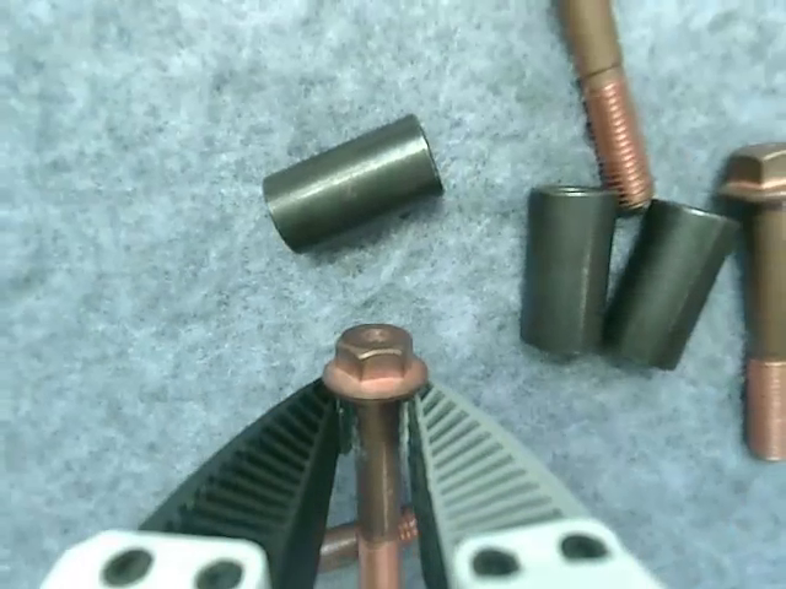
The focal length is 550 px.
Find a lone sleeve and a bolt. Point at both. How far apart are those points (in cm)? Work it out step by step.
Lone sleeve: pixel (353, 182), depth: about 11.0 cm
Bolt: pixel (373, 368), depth: about 10.6 cm
Offset across the image: about 3.7 cm
Depth offset = 11.0 - 10.6 = 0.4 cm
Total distance = sqrt(offset across the image^2 + depth offset^2) = sqrt(3.7^2 + 0.4^2) = 3.7 cm
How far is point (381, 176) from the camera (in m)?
0.109
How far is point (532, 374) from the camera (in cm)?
13.5
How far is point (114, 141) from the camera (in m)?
0.124
